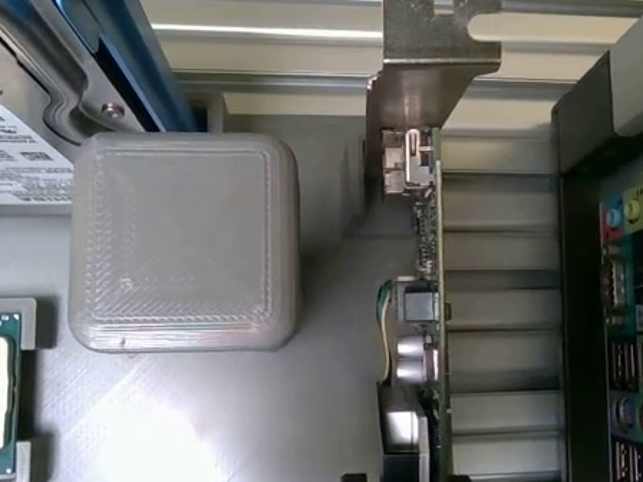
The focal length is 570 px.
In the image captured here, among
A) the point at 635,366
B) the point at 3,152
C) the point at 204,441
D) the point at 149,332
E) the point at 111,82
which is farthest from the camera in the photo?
the point at 204,441

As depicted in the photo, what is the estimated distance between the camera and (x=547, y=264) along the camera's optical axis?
8.61 inches

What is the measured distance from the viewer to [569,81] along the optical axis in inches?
9.32

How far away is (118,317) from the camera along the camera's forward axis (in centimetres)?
7.0

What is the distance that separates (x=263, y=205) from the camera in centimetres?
7.2

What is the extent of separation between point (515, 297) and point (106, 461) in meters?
0.16

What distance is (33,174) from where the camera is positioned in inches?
6.31

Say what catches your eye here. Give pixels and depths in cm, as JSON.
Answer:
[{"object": "gpu", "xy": [422, 304], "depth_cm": 12.8}, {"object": "grey holder", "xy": [39, 465], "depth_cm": 19.3}]

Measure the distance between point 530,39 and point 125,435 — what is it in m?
0.23

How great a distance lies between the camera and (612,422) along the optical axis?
0.19m

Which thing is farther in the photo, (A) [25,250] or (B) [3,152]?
(A) [25,250]

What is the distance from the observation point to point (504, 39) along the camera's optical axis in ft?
0.79

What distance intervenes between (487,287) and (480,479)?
0.242 ft

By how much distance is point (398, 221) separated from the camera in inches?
8.46

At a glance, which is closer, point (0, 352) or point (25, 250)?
point (0, 352)

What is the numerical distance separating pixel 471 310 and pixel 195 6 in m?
0.17

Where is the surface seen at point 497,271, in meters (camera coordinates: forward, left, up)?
(0.219, -0.070, -0.012)

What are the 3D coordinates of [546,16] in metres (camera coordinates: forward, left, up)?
(0.243, -0.097, 0.097)
